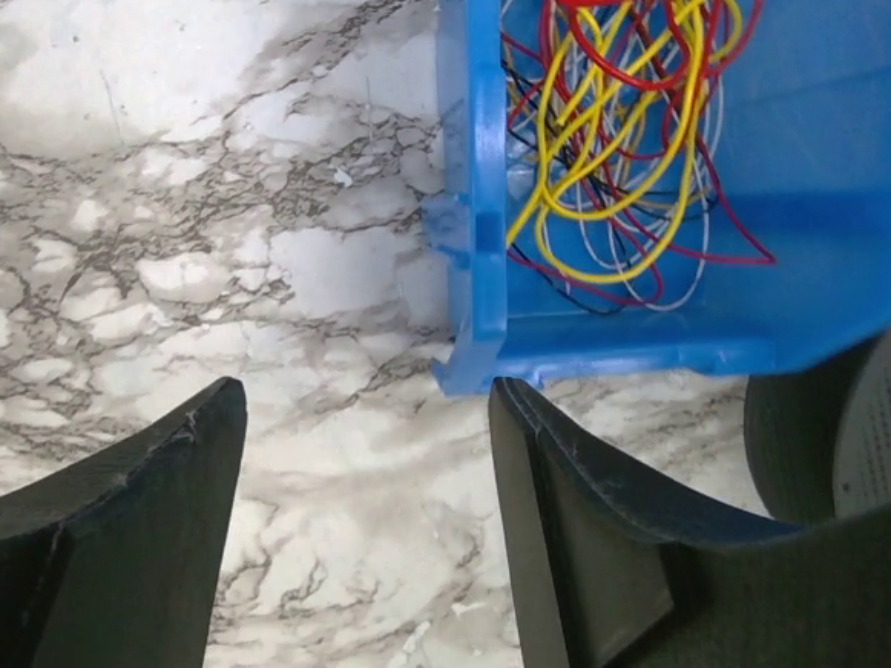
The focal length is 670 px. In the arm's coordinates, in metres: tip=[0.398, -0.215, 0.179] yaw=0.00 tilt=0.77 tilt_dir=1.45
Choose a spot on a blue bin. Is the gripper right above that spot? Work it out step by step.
Blue bin: pixel (850, 132)
Spot straight below the gripper: (343, 310)
Gap right in the image ≈ 0.171 m
Gap up in the image ≈ 0.069 m
Image right, in the arm's axes = (cos(yaw), sin(yaw)) = (cos(0.00), sin(0.00)) = (1.000, 0.000)
Image up, in the arm's axes = (-sin(yaw), cos(yaw)) = (0.000, 1.000)
Move = gap right * image right + gap up * image up = 0.171 * (1.000, 0.000) + 0.069 * (0.000, 1.000) = (0.171, 0.069) m
Goal = tip + move = (0.398, -0.215) + (0.171, 0.069) = (0.569, -0.146) m
Distance to move = sqrt(0.171^2 + 0.069^2) = 0.184 m
Lined up (within 0.02 m)? 0.184 >= 0.02, so no
